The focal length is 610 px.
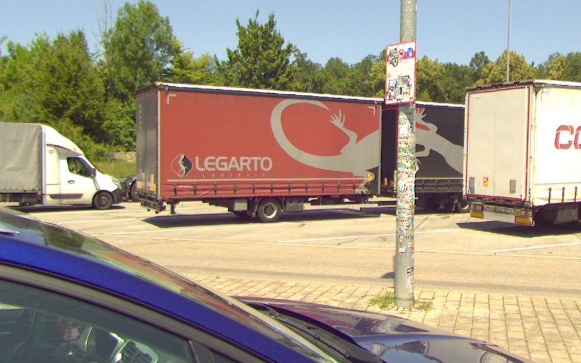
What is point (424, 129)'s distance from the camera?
862 inches

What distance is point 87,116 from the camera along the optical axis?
38.1 meters

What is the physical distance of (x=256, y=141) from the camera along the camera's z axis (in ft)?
62.2

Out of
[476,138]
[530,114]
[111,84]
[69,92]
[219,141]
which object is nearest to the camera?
[530,114]

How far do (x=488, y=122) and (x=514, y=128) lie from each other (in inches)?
37.7

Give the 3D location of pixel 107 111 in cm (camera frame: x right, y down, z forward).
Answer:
(-1176, -430, 4001)

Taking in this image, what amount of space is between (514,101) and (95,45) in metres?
37.9

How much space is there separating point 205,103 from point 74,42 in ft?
96.6

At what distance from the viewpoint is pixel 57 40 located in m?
38.8

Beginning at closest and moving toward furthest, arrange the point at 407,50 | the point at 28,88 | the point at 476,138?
the point at 407,50, the point at 476,138, the point at 28,88

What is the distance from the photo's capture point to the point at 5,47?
45894 millimetres

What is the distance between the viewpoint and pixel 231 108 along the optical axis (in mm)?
18526

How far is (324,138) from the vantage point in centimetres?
2001

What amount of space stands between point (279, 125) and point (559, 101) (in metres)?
8.28

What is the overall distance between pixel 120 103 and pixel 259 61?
35.3 ft

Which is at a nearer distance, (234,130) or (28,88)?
(234,130)

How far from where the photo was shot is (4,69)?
4480 cm

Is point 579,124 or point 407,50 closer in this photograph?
point 407,50

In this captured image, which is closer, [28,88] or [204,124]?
[204,124]

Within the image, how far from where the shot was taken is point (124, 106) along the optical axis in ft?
137

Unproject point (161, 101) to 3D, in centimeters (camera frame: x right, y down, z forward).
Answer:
(-366, -217, 1756)

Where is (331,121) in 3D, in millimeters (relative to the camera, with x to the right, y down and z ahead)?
(1382, -1897, 20117)

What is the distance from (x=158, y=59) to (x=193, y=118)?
84.5 feet
